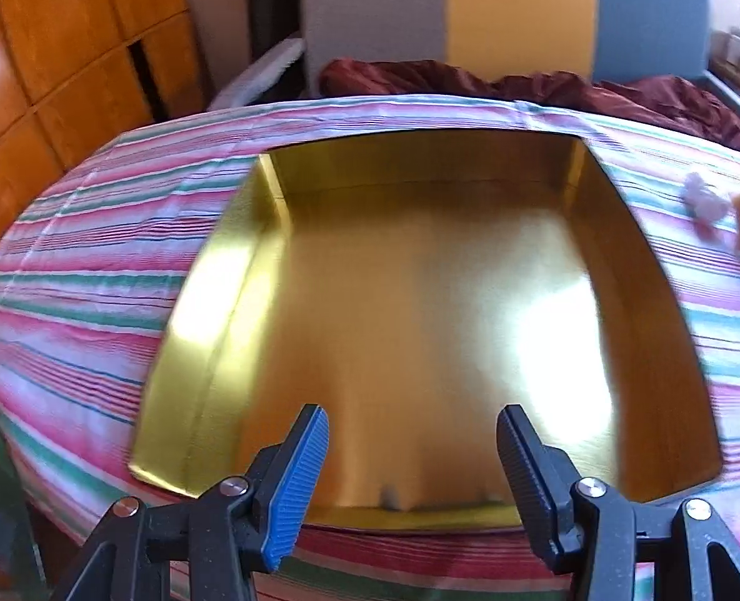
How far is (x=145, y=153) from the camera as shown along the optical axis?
0.489 m

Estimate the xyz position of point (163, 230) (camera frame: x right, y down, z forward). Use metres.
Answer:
(-0.211, -0.071, 0.347)

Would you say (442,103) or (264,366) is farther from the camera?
(442,103)

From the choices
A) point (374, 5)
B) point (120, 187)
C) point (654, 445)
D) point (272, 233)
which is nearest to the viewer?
point (654, 445)

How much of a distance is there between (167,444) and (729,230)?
1.616 ft

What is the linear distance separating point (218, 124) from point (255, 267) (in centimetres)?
34.5

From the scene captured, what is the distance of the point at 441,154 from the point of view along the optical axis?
0.971 ft

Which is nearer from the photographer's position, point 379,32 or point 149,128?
point 149,128

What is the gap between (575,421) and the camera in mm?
177

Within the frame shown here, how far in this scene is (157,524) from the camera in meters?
0.068

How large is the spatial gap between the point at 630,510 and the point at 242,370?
0.215 metres

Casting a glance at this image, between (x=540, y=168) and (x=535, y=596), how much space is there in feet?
0.997

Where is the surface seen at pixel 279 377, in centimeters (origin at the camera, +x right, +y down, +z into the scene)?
(-5.4, 4.5, 22.1)

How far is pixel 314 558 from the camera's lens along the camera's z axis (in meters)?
0.153

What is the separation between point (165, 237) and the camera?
340mm

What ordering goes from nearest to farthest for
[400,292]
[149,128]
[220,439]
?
1. [220,439]
2. [400,292]
3. [149,128]

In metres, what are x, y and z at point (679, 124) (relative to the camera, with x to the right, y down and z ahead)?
(0.470, -0.284, 0.406)

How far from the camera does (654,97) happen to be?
0.461 meters

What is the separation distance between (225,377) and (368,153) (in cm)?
20.4

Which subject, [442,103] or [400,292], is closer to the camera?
[400,292]

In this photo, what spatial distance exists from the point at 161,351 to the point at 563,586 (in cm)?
23.1

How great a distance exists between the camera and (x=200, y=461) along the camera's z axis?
0.635 ft

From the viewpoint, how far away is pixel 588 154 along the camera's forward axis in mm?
249
